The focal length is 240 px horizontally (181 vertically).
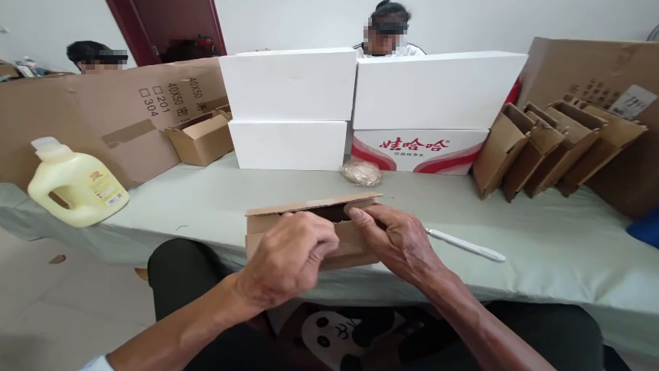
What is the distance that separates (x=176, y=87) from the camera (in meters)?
0.674

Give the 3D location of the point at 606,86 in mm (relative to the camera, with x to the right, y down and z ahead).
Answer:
(677, -331, 681)

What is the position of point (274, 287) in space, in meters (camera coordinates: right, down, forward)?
(-0.053, 0.123, 0.237)

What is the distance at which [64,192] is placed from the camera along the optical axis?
0.481 m

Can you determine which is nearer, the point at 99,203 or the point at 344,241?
the point at 344,241

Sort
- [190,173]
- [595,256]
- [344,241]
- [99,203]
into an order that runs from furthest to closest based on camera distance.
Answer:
[190,173], [595,256], [99,203], [344,241]

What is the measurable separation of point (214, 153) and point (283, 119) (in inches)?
13.58

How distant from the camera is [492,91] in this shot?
599 mm

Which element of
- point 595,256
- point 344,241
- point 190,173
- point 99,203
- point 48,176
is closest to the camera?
point 344,241

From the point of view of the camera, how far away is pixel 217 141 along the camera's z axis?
79.4 cm

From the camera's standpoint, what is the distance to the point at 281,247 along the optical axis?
0.781 feet

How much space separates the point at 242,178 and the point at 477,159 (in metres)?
0.683

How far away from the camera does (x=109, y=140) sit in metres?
0.547

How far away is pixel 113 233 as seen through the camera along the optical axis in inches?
23.61

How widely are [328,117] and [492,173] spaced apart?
427mm

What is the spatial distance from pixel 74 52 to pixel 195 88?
74.6 centimetres

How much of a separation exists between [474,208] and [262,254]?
1.999 feet

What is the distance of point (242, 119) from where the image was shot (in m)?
0.645

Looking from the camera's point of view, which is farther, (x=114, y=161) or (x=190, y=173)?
(x=190, y=173)

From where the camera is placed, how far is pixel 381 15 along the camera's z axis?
40.98 inches

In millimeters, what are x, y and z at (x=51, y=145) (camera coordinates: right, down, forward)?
(-596, -108, 416)

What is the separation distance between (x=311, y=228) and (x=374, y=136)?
544mm
